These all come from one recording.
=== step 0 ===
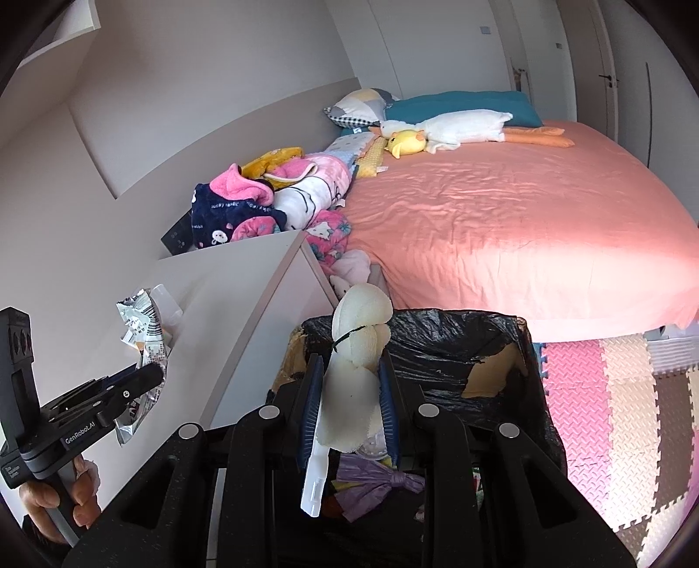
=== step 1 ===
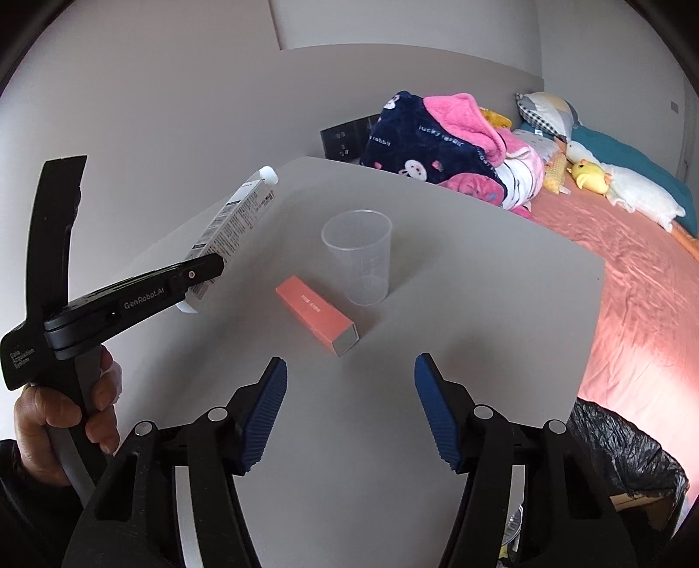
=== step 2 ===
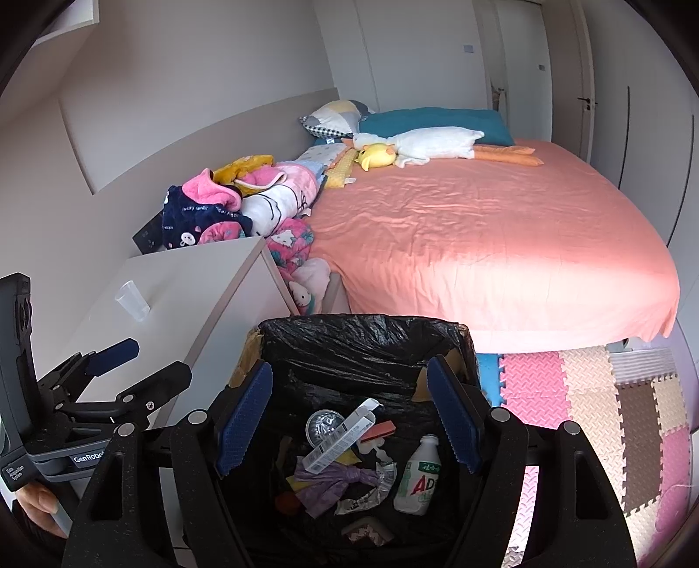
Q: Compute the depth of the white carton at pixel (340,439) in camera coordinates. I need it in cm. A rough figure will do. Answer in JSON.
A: {"value_cm": 38}
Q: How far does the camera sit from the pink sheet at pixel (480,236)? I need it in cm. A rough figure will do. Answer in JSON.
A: {"value_cm": 77}
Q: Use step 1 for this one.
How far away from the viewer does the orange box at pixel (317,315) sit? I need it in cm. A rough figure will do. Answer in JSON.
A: {"value_cm": 16}
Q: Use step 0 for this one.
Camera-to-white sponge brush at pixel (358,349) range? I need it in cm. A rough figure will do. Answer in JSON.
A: {"value_cm": 12}
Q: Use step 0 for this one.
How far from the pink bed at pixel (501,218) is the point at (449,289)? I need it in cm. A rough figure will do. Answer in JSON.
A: {"value_cm": 28}
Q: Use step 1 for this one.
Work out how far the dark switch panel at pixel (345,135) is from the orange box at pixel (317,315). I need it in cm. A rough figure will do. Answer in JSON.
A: {"value_cm": 46}
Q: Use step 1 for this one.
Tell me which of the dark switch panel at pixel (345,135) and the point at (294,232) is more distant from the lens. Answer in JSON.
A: {"value": "dark switch panel at pixel (345,135)"}
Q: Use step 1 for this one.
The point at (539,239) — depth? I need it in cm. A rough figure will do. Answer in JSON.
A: {"value_cm": 21}
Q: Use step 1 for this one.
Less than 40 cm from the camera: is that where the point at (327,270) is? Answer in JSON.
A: {"value": true}
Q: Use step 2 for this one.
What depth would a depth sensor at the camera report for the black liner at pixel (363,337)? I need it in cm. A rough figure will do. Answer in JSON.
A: {"value_cm": 38}
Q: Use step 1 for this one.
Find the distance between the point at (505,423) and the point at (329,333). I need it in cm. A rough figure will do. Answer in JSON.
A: {"value_cm": 11}
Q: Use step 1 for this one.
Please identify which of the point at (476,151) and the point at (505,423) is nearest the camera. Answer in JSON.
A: {"value": "point at (505,423)"}
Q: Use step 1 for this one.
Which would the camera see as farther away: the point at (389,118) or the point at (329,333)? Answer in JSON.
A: {"value": "point at (389,118)"}
